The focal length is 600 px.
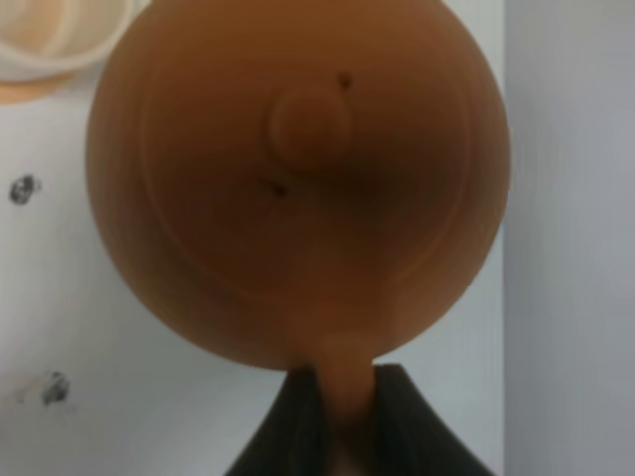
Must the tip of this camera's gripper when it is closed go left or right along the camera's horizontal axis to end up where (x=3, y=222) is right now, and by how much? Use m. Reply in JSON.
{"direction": "left", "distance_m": 0.106}

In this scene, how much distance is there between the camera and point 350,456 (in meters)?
0.103

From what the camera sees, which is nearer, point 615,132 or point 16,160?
point 16,160

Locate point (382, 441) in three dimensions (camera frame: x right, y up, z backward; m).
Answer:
(0.010, -0.033, -0.100)

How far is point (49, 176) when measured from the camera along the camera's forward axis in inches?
8.22

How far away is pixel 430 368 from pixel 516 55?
0.244 meters

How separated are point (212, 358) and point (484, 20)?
0.282 m

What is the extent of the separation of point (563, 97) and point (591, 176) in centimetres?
6.0

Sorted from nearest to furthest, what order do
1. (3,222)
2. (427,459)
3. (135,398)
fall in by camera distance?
(427,459), (3,222), (135,398)

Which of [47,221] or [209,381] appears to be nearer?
[47,221]

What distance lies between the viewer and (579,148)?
441mm

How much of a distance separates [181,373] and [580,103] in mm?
339

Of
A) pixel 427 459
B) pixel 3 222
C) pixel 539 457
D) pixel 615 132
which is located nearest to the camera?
pixel 427 459

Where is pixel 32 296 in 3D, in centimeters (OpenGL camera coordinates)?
(-9.8, -1.9, -20.7)

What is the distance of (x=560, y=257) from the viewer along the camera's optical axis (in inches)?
18.57

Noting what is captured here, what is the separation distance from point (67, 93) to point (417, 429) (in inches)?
6.98

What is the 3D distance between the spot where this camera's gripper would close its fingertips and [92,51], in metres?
0.116

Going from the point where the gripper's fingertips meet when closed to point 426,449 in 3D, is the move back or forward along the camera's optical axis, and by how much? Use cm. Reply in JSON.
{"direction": "back", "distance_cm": 3.6}

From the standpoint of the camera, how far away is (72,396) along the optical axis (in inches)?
8.65

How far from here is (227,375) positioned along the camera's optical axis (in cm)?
27.4

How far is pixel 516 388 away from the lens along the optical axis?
19.50 inches

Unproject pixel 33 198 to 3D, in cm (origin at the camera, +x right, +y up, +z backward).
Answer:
(-9.6, 1.4, -20.5)

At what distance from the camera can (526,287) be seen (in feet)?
1.630

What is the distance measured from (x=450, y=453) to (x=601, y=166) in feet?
1.323

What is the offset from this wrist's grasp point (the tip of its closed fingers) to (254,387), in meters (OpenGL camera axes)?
(-0.033, -0.040, -0.166)

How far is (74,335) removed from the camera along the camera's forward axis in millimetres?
219

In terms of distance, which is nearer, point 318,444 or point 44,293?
point 318,444
